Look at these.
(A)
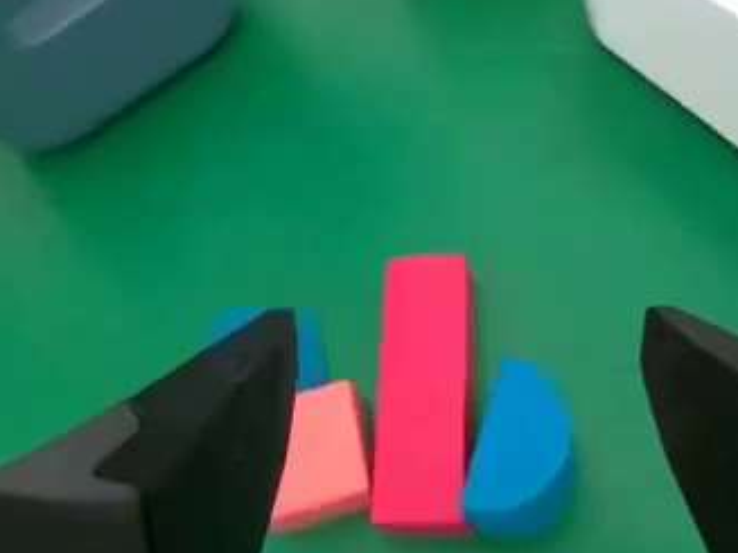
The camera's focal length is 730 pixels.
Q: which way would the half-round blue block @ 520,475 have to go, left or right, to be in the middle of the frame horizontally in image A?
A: left
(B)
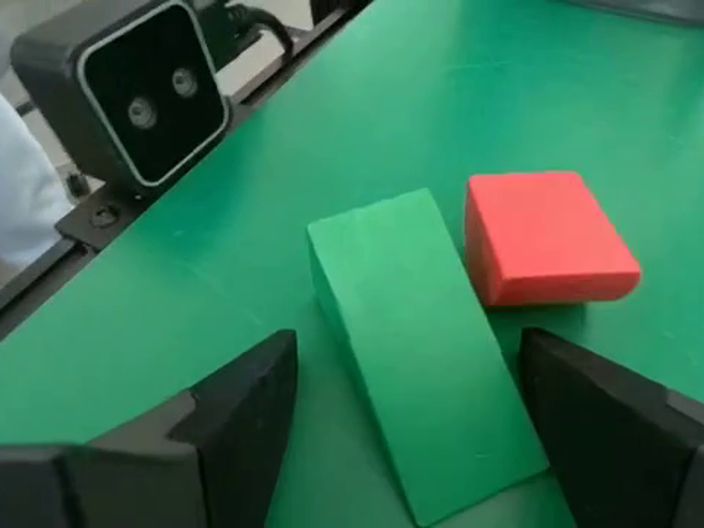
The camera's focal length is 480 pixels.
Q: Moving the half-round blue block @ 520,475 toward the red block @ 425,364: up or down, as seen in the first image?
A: up
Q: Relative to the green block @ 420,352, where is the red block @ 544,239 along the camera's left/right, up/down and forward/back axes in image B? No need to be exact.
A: right: 3 cm, up: 2 cm, forward: 1 cm
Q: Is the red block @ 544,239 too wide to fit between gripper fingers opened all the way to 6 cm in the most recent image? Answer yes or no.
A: no
